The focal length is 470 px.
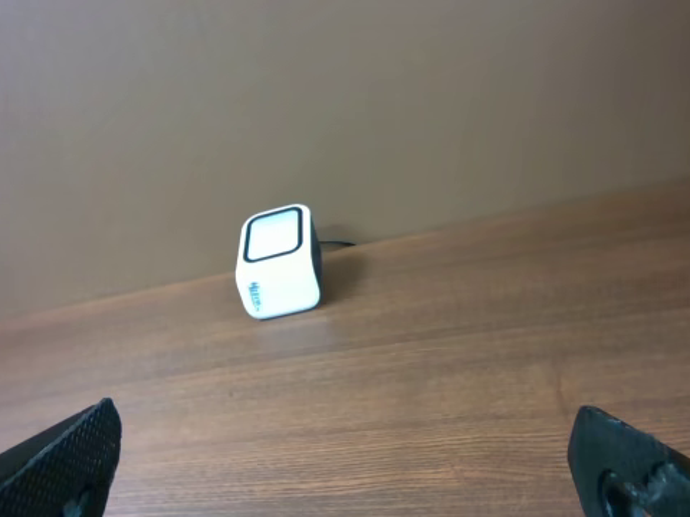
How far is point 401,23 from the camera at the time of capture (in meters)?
0.521

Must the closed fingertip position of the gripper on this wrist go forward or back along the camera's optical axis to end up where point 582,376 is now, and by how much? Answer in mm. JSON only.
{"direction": "forward", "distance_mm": 239}

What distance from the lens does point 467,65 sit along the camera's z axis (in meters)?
0.534

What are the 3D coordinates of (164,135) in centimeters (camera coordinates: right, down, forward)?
(-23.6, -16.1, 60.8)

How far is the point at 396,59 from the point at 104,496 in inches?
21.21

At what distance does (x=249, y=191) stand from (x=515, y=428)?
1.482 feet

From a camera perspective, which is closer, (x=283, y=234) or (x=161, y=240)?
(x=283, y=234)

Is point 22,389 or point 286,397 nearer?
point 286,397

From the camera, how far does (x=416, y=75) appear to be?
0.545 metres

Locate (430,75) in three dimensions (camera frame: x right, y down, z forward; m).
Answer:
(0.100, -0.214, 0.543)

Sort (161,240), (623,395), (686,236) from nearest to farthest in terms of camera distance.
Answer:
(623,395), (686,236), (161,240)

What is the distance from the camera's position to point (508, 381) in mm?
350

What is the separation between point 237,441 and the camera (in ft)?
1.216

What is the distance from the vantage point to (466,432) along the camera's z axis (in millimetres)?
318

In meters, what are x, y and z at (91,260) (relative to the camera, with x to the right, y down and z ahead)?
(-0.386, 0.003, 0.707)

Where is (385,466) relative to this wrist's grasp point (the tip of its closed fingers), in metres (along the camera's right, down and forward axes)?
(0.028, 0.105, 0.218)

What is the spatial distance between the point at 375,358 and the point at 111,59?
484mm

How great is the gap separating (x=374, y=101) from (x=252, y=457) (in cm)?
41.5

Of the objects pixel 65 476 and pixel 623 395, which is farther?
pixel 623 395

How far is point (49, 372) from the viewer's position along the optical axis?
22.10 inches

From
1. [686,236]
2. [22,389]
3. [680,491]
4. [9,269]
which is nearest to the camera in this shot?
[680,491]

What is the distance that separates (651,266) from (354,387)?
0.295m

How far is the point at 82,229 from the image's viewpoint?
26.92 inches

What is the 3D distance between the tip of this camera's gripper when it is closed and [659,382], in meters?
0.306

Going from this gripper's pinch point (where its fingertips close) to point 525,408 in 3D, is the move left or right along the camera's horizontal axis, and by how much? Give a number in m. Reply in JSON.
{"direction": "right", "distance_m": 0.126}

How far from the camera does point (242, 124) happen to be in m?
0.591

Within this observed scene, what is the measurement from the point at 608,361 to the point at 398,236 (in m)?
0.340
